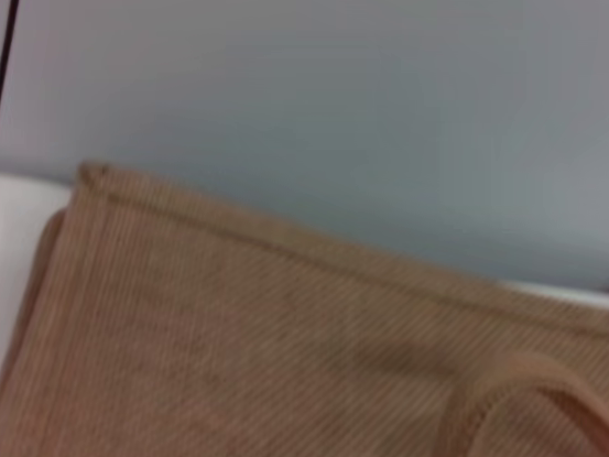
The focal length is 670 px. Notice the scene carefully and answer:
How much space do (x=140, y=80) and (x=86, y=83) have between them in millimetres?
22

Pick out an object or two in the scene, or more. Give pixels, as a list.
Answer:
- bag cloth (251, 367)

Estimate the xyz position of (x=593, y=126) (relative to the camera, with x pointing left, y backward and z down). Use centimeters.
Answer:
(-14.6, -34.7, -5.2)

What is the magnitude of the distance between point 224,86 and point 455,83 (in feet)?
0.35

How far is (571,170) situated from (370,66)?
0.14 metres

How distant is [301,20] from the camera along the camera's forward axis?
276 millimetres

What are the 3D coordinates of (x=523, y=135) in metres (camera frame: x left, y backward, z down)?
(-0.111, -0.344, -0.047)

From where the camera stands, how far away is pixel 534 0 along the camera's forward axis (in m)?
0.29

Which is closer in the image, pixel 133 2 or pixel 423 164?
pixel 133 2

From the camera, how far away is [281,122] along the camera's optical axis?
310 mm

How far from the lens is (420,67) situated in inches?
12.02

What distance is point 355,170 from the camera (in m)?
0.34

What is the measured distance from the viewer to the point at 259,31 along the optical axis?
0.28 meters

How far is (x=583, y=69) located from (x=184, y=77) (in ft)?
0.61

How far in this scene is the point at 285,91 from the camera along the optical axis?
0.30 metres

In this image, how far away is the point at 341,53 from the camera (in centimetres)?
29.1
